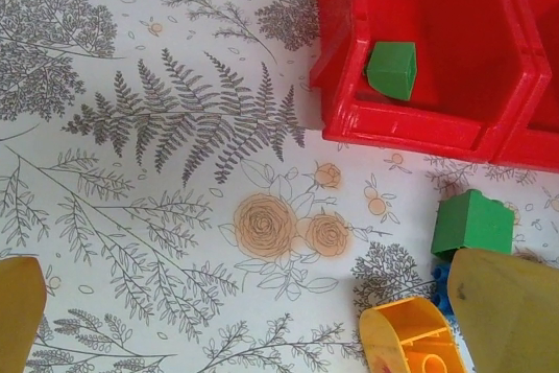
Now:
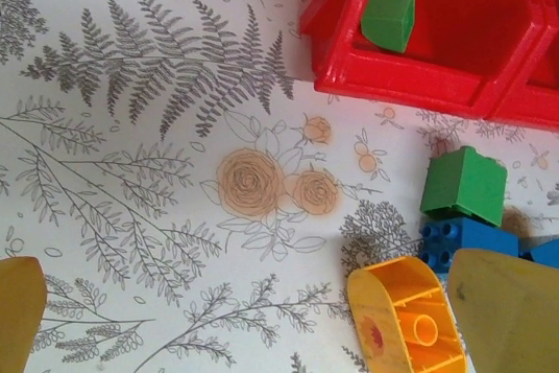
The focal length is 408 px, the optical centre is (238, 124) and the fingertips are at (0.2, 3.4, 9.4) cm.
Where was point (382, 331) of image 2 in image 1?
[392, 371]
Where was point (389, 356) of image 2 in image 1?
out of view
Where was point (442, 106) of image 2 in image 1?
[447, 151]
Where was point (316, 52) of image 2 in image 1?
[325, 103]
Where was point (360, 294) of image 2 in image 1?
[371, 334]
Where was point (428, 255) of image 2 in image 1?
[439, 297]
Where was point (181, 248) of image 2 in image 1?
[201, 287]
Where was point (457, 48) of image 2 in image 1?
[459, 96]
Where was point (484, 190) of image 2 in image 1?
[492, 232]
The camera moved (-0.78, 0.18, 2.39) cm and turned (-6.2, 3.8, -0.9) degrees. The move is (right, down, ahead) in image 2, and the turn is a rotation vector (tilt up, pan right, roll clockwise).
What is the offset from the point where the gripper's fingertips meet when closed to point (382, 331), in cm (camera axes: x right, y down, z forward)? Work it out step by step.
Same point in image 1: (392, 371)
Lens distortion: small
Corrected for the turn = (392, 371) rotated by (6.2, -3.8, 0.9) degrees = (351, 312)
Shift in x = 351 - 382 = -31 px
Pixels from centre = 351 - 238 = 113 px
Depth = (focal length * move right - pixels from centre * move ahead) / shift = (408 * (-0.78) - 113 * 2.39) / (-31) = (-318.24 - 270.07) / (-31) = -588.31 / (-31) = 19.0 cm
Right of the camera = (x - centre x) * depth / focal length = (382 - 238) * 19.0 / 408 = 6.7 cm
Down from the camera = (y - centre y) * depth / focal length = (331 - 124) * 19.0 / 408 = 9.6 cm
From the fingertips = (right, down, depth) - fingertips = (6.7, 9.6, 19.0) - (0.2, 3.4, 9.4) = (6.5, 6.2, 9.6) cm
Between the fingers? no
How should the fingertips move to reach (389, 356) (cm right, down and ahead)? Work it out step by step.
Same point in image 1: out of view, so can't triangulate
Depth by eye ≈ 19.5 cm
Right of the camera = (x - centre x) * depth / focal length = (389 - 238) * 19.5 / 408 = 7.2 cm
Down from the camera = (y - centre y) * depth / focal length = (356 - 124) * 19.5 / 408 = 11.1 cm
From the fingertips = (right, down, depth) - fingertips = (7.2, 11.1, 19.5) - (0.2, 3.4, 9.4) = (7.0, 7.7, 10.1) cm
Between the fingers? no
